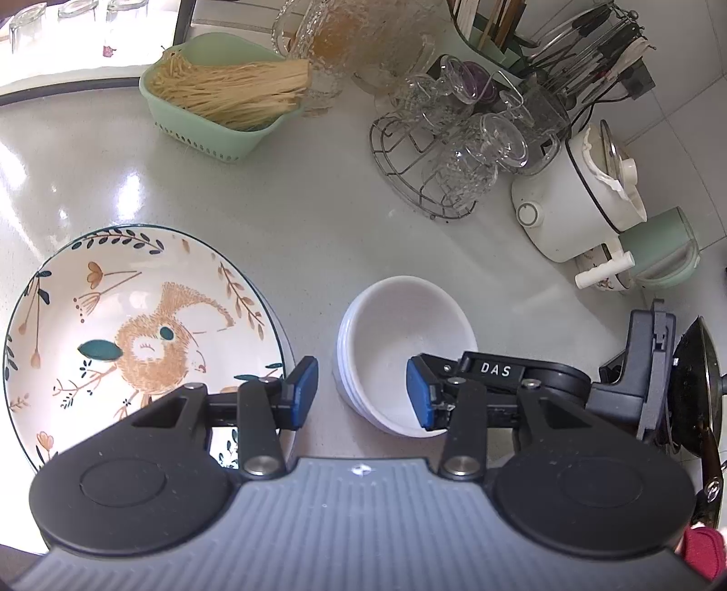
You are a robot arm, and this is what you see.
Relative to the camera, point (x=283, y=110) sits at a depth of 24.8 cm.
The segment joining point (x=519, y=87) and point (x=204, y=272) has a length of 50.9 cm.
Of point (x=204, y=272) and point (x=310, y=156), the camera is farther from point (x=310, y=156).
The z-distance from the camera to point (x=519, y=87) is 42.8 cm.
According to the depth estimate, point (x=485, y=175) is 32.5 cm from the camera.
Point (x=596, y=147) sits 36.8 cm from the camera.
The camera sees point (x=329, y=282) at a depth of 29.3 cm.
